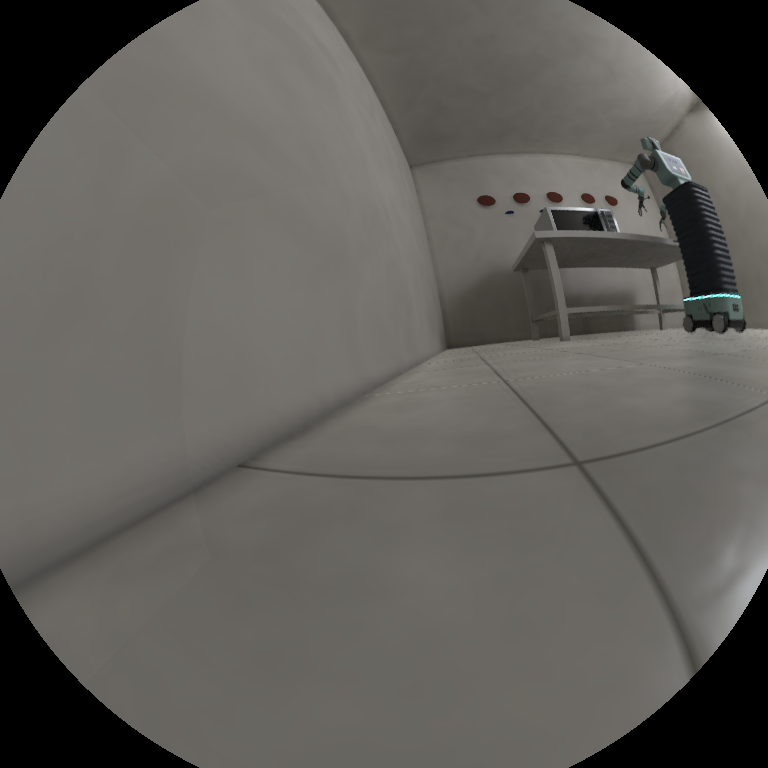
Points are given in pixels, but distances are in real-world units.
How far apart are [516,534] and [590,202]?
3.787 metres

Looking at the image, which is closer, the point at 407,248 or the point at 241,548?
the point at 241,548

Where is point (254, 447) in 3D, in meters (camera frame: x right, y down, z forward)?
(-0.120, 0.059, 0.212)

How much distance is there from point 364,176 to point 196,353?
30.67 inches

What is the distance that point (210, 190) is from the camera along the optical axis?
0.156 metres

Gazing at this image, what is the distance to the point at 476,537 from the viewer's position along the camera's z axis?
0.268 feet

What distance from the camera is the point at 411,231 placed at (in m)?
1.404

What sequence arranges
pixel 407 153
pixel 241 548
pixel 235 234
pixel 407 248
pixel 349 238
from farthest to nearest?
pixel 407 153, pixel 407 248, pixel 349 238, pixel 235 234, pixel 241 548

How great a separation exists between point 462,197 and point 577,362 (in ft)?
9.656

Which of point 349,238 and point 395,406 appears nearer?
point 395,406

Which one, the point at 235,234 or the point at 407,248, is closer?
the point at 235,234

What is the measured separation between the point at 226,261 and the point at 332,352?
209 millimetres

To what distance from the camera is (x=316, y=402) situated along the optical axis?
1.055 ft

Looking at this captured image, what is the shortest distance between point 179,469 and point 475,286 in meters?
2.909

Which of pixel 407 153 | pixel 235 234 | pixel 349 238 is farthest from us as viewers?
pixel 407 153

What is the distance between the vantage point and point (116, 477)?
87 millimetres

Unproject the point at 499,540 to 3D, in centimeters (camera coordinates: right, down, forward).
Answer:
(4.3, 5.8, 7.7)

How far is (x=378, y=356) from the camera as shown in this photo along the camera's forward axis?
0.569 metres

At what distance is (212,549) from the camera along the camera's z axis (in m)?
0.082

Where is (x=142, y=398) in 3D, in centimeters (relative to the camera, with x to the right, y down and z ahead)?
(-15.8, 0.9, 11.5)

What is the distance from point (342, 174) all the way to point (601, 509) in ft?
2.284

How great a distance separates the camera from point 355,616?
5.4 cm

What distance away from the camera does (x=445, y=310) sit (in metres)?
2.705
